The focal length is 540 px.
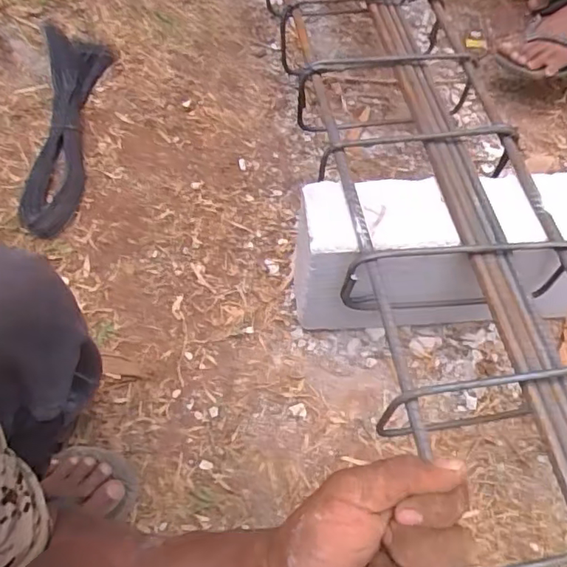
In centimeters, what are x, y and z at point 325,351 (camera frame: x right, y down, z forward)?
(5.8, 9.4, 74.7)

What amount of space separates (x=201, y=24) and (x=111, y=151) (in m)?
0.371

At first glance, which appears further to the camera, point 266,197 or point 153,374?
point 266,197

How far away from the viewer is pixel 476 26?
113.8cm

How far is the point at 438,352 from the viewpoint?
741 millimetres

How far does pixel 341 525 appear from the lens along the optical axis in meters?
0.267

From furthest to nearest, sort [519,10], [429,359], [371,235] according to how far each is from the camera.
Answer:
1. [519,10]
2. [429,359]
3. [371,235]

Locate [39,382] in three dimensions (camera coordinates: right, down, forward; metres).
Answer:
(-0.155, 0.063, 0.345)

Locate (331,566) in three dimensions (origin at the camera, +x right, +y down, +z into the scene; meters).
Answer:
(0.024, 0.140, 0.268)

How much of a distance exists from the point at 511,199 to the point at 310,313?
278mm

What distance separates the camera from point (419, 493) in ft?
0.897

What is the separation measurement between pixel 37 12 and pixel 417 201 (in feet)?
2.881

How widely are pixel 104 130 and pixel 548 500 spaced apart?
862 mm

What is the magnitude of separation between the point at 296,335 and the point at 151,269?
23.7 centimetres

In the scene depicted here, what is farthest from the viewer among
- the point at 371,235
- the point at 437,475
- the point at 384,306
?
the point at 371,235

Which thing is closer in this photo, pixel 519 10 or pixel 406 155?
pixel 406 155

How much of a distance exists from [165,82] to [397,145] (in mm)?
439

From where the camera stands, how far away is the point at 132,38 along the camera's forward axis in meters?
1.058

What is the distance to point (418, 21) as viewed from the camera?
1.119 metres

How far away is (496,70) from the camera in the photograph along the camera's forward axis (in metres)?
1.074

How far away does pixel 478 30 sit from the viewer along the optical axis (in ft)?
3.716

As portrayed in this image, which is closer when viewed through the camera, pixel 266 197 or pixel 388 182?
pixel 388 182

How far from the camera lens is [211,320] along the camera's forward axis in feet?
2.513
